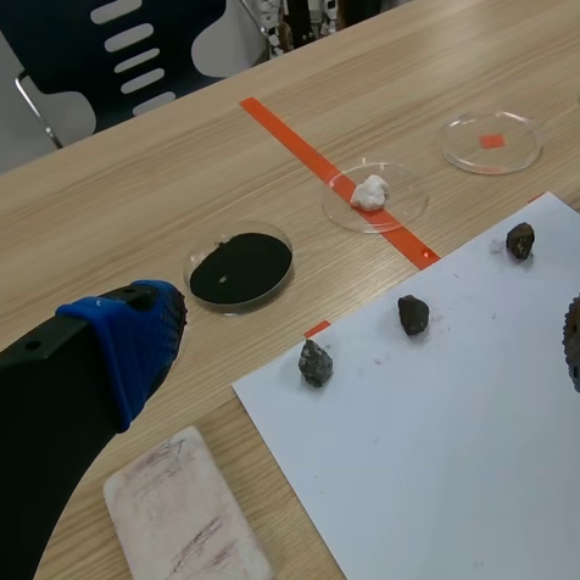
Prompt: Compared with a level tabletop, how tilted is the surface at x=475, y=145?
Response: 0 deg

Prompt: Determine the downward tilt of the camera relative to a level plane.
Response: 50 deg

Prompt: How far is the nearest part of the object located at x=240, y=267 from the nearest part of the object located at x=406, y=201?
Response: 0.043 meters

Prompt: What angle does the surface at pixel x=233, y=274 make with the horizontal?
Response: 3 deg

